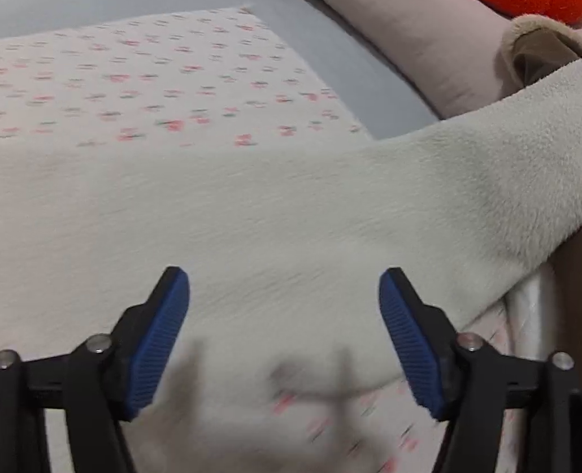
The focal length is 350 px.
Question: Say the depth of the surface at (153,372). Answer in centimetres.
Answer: approx. 8.3 centimetres

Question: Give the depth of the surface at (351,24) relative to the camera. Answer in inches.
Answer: approx. 19.4 inches

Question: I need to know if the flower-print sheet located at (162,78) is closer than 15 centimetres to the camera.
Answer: no

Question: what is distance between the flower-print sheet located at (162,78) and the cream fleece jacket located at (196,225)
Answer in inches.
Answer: approx. 7.1 inches

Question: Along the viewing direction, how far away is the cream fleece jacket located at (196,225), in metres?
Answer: approx. 0.222 metres

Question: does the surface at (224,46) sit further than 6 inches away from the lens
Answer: yes

